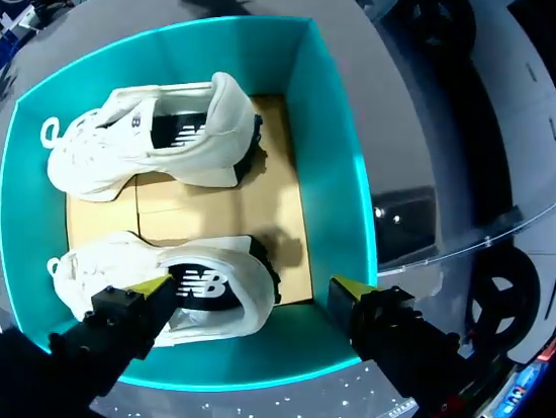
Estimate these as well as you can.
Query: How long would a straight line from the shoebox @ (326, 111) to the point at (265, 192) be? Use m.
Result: Just about 0.129m.
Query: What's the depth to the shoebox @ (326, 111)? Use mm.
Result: That's 162mm.
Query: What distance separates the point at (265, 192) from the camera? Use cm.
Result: 26.1cm.
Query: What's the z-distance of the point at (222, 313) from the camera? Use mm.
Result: The camera is 189mm from the point at (222, 313).
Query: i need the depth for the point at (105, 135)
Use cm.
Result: That's 14.6cm.
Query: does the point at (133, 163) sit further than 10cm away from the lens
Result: Yes
